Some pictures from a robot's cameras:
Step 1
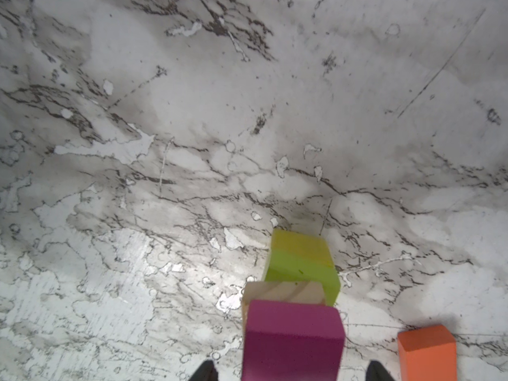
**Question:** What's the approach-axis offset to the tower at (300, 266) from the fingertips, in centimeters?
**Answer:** 3.0 cm

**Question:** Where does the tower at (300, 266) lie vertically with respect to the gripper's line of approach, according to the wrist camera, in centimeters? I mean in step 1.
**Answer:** Up: 2.2 cm

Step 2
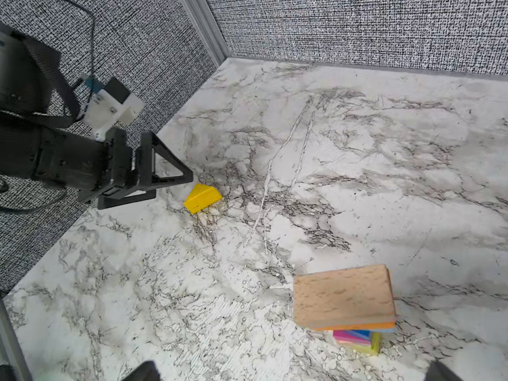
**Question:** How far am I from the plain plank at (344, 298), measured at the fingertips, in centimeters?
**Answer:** 7.6 cm

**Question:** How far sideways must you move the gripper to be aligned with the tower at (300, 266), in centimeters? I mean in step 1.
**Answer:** Right: 0.4 cm

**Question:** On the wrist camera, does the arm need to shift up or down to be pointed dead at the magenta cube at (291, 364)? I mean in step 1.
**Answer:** Up

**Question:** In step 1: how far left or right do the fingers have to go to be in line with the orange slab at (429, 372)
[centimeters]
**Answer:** Right: 8.2 cm

